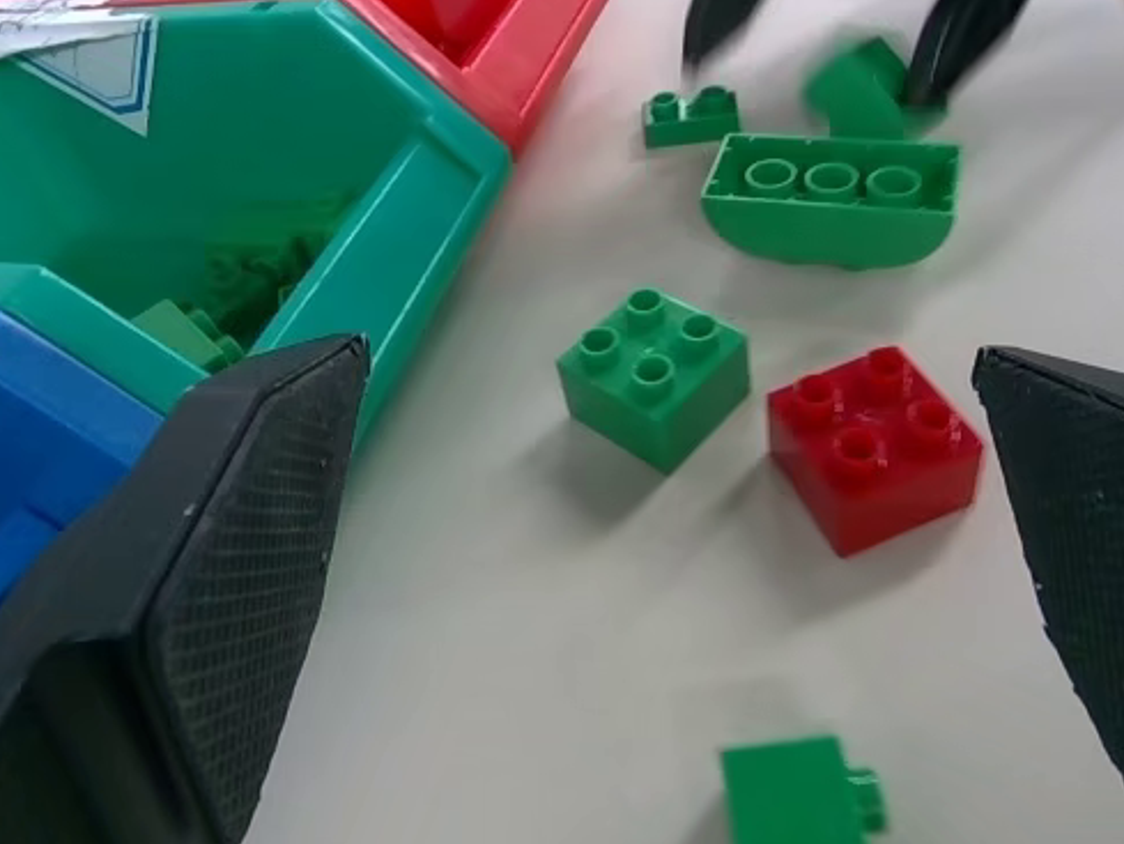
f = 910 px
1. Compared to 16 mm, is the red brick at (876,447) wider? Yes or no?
yes
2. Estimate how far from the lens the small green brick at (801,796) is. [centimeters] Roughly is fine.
around 14 cm
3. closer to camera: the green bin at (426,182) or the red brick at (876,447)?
the red brick
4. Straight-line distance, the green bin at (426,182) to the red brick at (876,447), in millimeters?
around 130 mm
